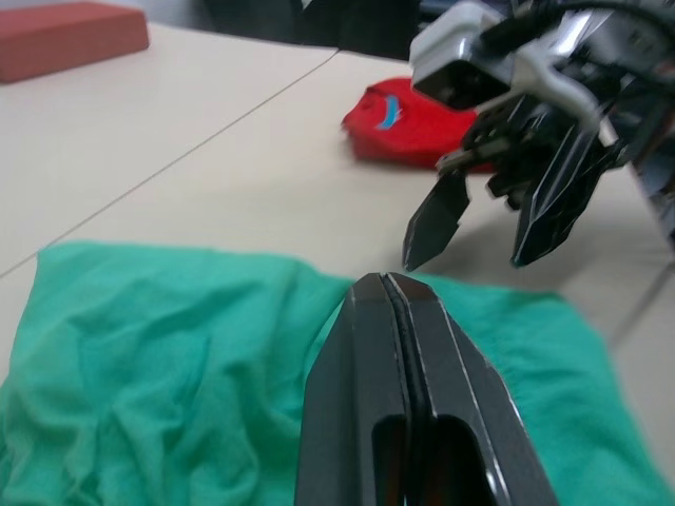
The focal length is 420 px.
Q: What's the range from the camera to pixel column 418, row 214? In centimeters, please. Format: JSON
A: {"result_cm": 23.9}
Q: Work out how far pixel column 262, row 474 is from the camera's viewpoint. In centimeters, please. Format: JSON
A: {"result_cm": 13.7}
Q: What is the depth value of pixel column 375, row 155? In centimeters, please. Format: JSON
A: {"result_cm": 38.2}
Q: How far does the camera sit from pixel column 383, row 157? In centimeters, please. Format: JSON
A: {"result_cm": 37.9}
